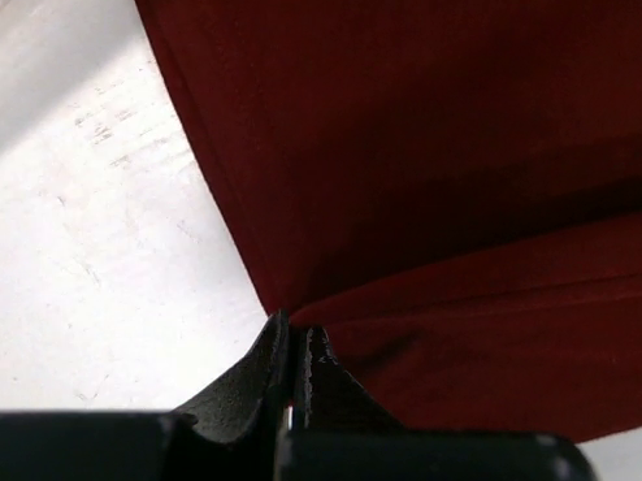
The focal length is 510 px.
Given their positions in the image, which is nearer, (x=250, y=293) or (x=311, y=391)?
(x=311, y=391)

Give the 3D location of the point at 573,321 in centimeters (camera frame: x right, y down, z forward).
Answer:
(8.5, 2.7, 16.9)

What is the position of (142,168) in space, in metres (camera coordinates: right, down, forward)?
(-0.058, -0.023, 0.167)

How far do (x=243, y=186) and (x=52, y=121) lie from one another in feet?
0.211

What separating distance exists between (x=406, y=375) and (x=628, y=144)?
0.334ft

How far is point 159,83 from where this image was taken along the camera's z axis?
0.517 ft

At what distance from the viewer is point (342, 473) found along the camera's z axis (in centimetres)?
3.1

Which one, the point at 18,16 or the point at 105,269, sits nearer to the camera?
the point at 18,16

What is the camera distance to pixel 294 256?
0.171 meters

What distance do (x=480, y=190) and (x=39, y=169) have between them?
144mm

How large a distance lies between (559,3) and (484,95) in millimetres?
30

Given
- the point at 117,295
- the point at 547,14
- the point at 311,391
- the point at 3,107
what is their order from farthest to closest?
the point at 117,295 → the point at 3,107 → the point at 547,14 → the point at 311,391

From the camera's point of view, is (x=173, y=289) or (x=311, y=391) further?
(x=173, y=289)

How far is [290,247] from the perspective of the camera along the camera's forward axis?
0.170 m

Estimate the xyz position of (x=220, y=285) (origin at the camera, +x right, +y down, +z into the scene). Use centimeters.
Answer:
(-3.6, 1.6, 18.0)

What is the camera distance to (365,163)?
159 millimetres

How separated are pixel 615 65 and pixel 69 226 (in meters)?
0.179

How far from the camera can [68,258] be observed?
0.180 meters

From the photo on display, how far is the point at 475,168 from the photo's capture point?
0.518 feet

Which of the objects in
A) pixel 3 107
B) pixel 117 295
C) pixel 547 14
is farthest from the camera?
pixel 117 295

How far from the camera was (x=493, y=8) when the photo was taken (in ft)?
0.466

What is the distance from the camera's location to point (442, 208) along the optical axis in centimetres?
16.3

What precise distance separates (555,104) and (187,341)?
0.483 ft
